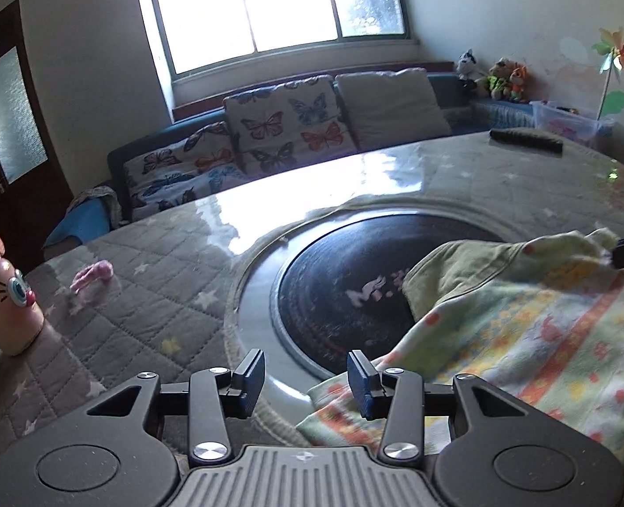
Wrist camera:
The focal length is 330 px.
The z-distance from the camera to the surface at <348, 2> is 214.9 cm.
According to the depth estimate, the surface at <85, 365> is 23.3 cm from the camera.
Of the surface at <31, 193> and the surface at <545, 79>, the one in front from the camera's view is the surface at <545, 79>.
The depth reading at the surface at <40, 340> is 27.4 cm.
